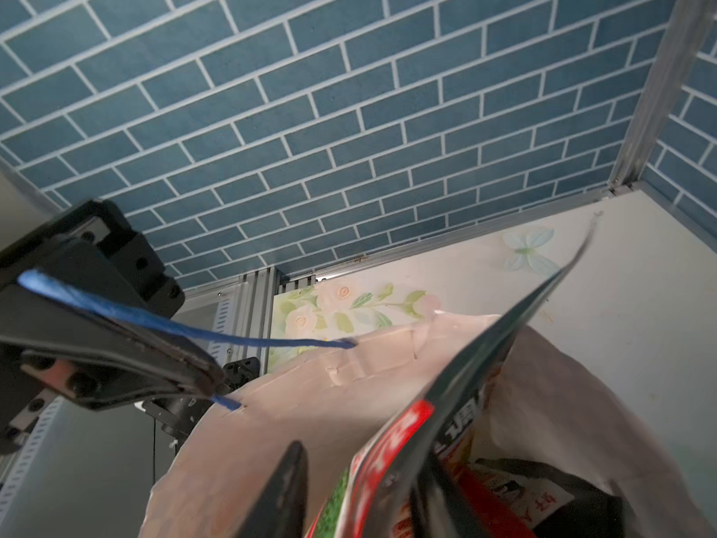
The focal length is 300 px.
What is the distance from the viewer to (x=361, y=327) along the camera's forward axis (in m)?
0.52

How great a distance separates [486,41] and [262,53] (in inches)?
11.87

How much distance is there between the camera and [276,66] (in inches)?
16.24

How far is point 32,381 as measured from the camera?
11.2cm

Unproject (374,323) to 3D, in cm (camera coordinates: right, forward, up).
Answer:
(2.7, 51.4, -8.7)

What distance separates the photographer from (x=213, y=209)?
550 mm

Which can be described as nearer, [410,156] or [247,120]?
[247,120]

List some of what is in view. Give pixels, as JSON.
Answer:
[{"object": "tall black-and-white condiment packet", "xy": [452, 409]}]

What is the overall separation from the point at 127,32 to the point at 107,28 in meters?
0.02

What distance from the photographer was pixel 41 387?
0.11m

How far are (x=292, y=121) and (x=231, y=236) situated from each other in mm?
255

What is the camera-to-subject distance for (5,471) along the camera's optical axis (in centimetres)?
53.0

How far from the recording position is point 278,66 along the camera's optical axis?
0.41 meters

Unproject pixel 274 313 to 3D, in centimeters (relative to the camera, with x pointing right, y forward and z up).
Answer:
(-16.4, 58.5, -8.3)

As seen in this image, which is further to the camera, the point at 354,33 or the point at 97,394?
the point at 354,33

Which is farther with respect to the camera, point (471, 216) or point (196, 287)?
point (196, 287)

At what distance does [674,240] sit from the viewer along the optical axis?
18.40 inches

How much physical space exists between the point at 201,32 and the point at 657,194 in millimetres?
729
